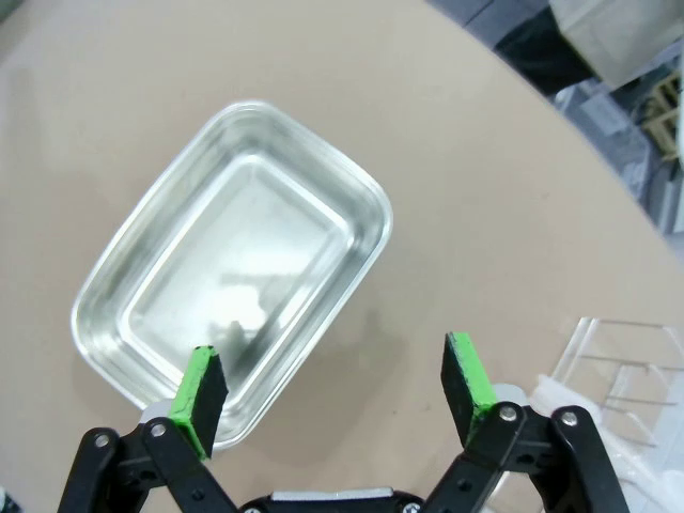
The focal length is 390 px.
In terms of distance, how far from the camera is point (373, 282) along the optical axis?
0.277m

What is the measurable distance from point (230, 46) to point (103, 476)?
1.010 ft

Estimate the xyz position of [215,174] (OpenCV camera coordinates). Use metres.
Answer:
(-0.090, -0.064, 0.263)

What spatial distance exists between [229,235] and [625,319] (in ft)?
1.264

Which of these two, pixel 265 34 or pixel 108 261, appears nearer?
pixel 108 261

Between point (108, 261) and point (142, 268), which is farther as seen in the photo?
point (142, 268)

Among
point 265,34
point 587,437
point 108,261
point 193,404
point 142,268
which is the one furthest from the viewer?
point 265,34

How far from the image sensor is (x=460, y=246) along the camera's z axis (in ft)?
0.962

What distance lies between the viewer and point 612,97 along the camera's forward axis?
4.532ft

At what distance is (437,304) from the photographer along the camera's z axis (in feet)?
0.935

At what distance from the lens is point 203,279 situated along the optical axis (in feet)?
0.837

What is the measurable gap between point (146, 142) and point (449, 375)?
25.8 centimetres

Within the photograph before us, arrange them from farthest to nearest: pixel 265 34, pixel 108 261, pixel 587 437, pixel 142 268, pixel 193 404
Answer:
pixel 265 34 → pixel 142 268 → pixel 108 261 → pixel 193 404 → pixel 587 437

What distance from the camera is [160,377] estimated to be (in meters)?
0.232

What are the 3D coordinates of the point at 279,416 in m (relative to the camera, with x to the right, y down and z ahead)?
(-0.043, 0.107, 0.255)

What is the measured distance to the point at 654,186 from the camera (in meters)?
1.443

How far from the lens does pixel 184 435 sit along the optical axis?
0.305 ft

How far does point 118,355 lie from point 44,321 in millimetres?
75

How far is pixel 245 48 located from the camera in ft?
0.906

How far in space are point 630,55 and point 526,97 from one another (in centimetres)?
50.3

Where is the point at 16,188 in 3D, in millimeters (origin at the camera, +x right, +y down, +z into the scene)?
(-263, -61, 231)

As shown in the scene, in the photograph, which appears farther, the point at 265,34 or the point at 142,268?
the point at 265,34

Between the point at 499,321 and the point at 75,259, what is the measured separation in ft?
1.086
